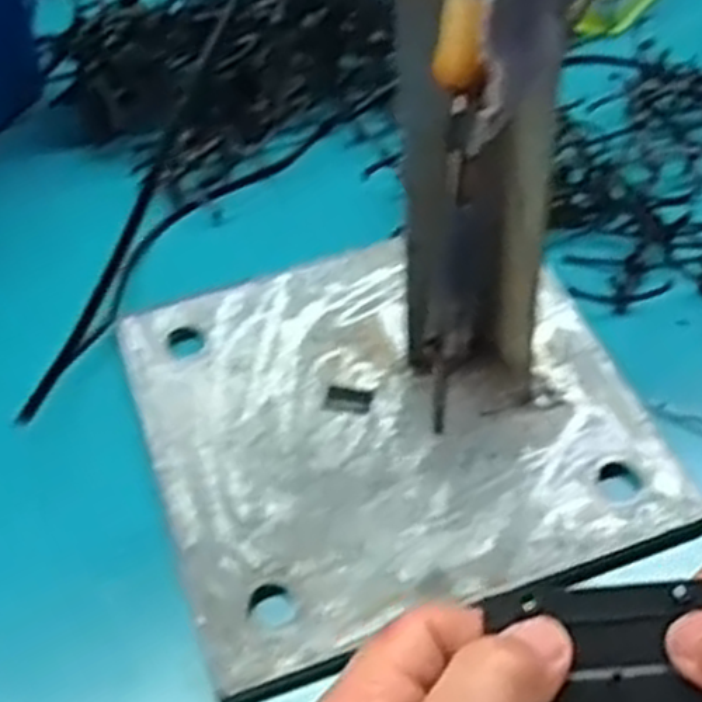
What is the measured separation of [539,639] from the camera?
0.303 metres

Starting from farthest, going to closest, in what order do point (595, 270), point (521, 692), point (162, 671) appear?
point (595, 270) → point (162, 671) → point (521, 692)

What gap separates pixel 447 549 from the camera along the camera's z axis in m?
0.417

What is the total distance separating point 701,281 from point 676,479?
4.62 inches

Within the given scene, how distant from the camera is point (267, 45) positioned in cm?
58.6

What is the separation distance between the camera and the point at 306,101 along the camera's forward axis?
1.960 ft

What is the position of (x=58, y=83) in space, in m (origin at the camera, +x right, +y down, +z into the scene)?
(-0.160, -0.148, 0.610)

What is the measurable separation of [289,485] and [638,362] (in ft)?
0.533

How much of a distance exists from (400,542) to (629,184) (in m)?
0.230

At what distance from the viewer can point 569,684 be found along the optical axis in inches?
12.08

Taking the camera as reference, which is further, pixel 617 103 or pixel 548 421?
pixel 617 103

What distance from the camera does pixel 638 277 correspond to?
50.6cm

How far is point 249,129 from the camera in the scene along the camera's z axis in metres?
0.581

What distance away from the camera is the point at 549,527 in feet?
1.359

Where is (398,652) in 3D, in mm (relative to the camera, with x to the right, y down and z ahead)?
(14, 85, 313)

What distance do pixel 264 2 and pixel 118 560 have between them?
308mm

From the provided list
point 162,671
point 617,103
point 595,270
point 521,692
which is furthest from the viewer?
point 617,103

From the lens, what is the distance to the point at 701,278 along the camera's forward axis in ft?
1.637

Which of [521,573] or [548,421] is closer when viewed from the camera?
[521,573]

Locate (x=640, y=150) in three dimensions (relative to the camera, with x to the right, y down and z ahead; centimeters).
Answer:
(14.9, -10.2, 54.4)

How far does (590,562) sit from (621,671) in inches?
4.21
